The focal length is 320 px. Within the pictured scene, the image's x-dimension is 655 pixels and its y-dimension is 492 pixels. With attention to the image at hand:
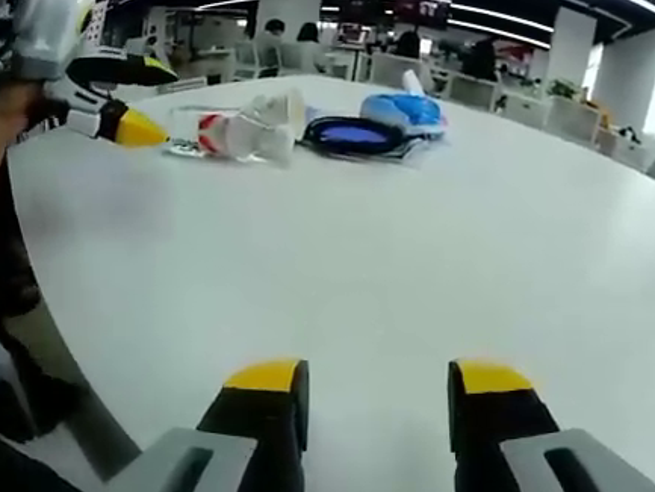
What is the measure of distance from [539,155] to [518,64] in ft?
17.073

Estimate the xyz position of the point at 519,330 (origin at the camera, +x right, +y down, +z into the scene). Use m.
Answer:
(0.124, 0.059, 0.179)

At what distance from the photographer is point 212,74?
4.328 meters

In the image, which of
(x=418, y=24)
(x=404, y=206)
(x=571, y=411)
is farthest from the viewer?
(x=418, y=24)

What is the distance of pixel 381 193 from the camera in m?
0.327

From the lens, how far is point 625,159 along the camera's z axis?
2.025 meters

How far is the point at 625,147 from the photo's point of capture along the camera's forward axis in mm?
2004

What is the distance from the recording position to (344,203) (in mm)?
301

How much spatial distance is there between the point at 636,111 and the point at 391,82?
375.6 centimetres

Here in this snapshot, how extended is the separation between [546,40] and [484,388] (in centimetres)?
607.2

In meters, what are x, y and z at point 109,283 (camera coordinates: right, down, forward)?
(-0.152, 0.029, 0.185)

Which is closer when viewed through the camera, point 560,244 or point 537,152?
point 560,244

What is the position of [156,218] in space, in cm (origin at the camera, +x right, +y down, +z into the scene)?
(-15.2, -2.1, 25.4)

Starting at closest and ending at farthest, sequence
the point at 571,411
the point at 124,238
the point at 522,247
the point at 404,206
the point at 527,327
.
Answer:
the point at 571,411 → the point at 527,327 → the point at 124,238 → the point at 522,247 → the point at 404,206

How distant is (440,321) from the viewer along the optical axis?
187 mm

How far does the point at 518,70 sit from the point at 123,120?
5804 millimetres

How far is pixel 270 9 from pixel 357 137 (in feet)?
18.525

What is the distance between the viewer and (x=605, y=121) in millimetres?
2205

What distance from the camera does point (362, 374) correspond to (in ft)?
0.507

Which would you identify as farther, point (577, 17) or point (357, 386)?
point (577, 17)

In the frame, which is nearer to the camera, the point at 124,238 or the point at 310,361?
the point at 310,361

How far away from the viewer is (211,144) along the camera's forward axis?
0.359 meters

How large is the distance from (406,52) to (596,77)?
161.47 inches
